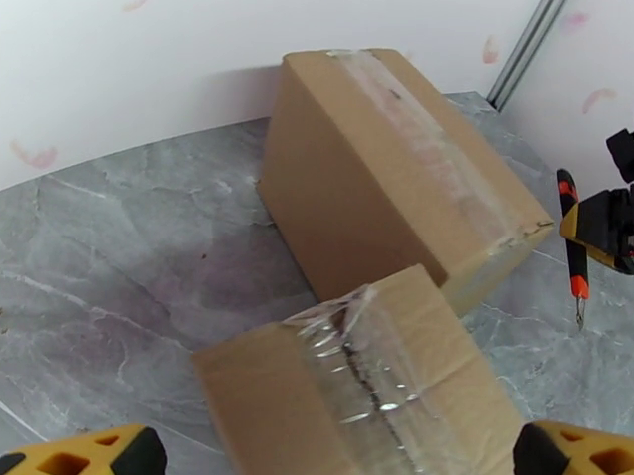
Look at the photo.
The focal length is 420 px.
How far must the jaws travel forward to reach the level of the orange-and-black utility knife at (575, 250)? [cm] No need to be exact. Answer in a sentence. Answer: The forward distance from the fingertips along the tool axis to the orange-and-black utility knife at (575, 250) is 27 cm.
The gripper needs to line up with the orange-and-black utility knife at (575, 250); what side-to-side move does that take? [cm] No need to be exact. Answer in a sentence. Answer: The lateral move that lines the hand up with the orange-and-black utility knife at (575, 250) is 24 cm to the right.
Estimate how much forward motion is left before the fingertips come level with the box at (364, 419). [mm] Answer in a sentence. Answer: The box at (364, 419) lies ahead of the gripper tips, along the gripper axis, by 62 mm.
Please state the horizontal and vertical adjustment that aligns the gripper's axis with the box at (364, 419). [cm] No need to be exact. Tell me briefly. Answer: Shift 1 cm to the right and 6 cm down.
